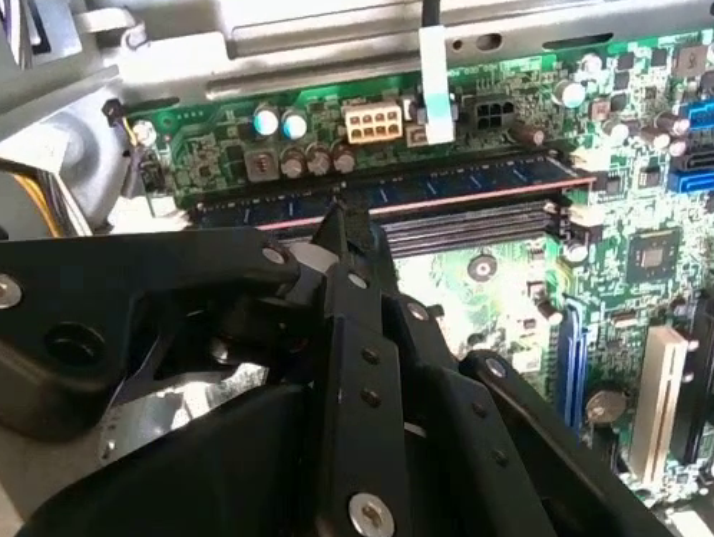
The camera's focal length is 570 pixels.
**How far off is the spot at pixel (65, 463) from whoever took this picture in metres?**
0.064

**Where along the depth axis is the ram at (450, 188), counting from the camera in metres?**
0.188

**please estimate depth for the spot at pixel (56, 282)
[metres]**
0.074

